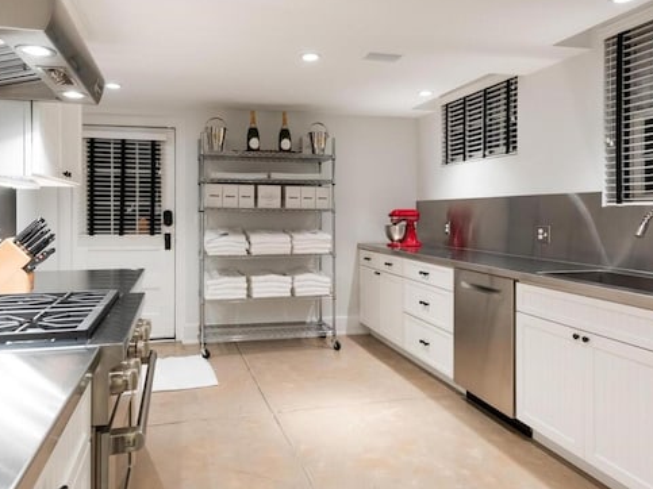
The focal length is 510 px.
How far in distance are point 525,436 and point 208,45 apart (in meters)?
2.70

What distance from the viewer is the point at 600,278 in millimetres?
2676

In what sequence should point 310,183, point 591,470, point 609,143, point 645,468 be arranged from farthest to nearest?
1. point 310,183
2. point 609,143
3. point 591,470
4. point 645,468

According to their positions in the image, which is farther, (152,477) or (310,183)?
(310,183)

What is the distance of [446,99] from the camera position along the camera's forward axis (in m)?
4.26

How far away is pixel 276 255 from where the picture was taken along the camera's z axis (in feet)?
14.9

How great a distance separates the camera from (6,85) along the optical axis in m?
1.63

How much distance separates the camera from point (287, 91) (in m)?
3.87

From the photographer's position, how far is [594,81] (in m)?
2.94

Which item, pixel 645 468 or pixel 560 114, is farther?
pixel 560 114

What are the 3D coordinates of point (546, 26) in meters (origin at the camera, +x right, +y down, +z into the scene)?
(1.10, -1.10, 2.54)

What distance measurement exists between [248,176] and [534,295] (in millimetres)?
2543

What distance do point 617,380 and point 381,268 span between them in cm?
236

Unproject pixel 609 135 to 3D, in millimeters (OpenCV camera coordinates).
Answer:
(1567, -609, 2862)

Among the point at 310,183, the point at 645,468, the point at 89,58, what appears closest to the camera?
the point at 89,58

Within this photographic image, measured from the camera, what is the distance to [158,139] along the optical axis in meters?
4.44

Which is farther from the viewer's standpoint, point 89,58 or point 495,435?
point 495,435

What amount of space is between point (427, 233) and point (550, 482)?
9.05 ft

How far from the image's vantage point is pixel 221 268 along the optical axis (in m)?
4.58

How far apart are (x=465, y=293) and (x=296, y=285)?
1.68 metres

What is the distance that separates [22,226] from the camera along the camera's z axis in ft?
13.4

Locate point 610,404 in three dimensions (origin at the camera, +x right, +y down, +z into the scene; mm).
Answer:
(1127, 633, 2108)

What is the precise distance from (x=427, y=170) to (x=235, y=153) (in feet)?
6.15
